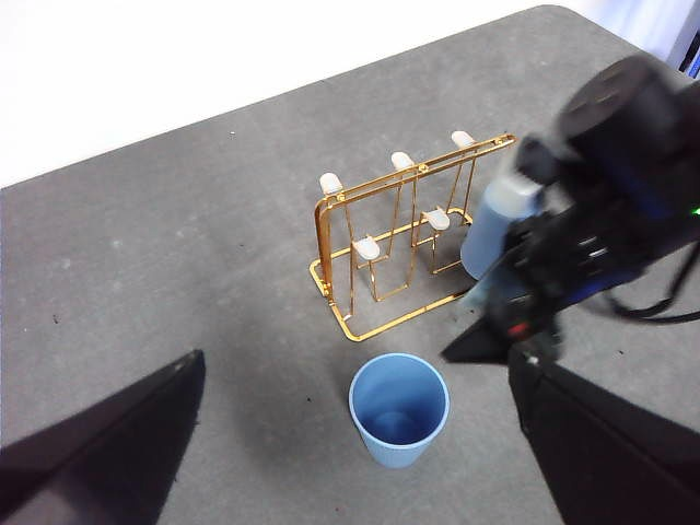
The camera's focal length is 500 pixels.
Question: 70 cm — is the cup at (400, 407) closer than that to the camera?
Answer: yes

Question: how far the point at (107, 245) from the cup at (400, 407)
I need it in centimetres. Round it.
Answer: 45 cm

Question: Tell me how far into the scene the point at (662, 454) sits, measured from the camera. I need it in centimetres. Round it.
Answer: 8 cm

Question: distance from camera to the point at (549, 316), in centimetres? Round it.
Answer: 36 cm

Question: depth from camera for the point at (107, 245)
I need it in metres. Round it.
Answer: 0.67 m

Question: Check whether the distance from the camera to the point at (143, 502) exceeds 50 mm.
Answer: yes

